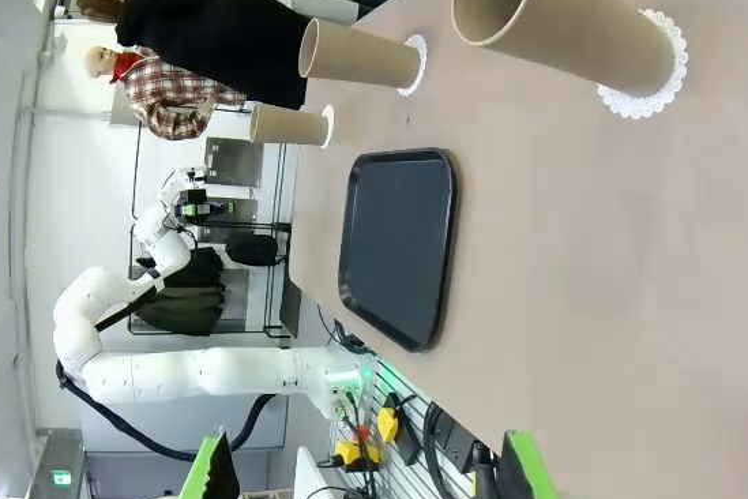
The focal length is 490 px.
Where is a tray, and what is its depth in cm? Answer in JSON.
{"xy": [398, 227], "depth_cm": 70.0}
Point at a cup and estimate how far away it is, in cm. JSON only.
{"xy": [559, 19], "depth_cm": 22.9}
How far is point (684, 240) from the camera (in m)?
0.292
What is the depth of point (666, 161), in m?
0.301
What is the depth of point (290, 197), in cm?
454.5
